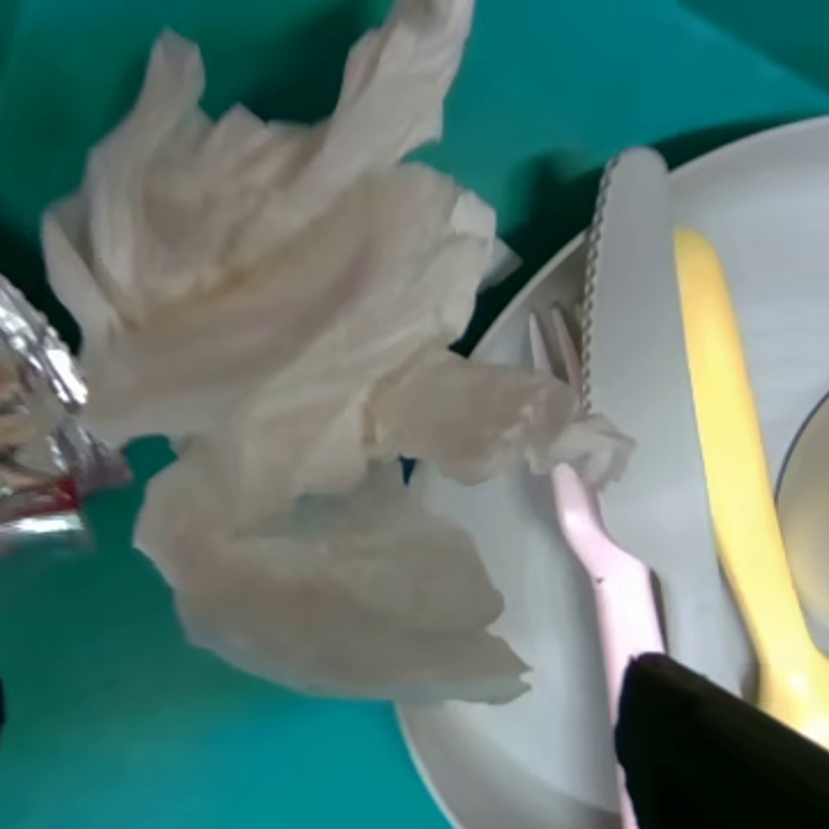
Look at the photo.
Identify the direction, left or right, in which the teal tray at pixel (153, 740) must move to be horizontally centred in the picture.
right
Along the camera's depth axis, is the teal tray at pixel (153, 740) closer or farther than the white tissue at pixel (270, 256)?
farther
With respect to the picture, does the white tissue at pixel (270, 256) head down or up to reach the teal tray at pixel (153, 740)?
down
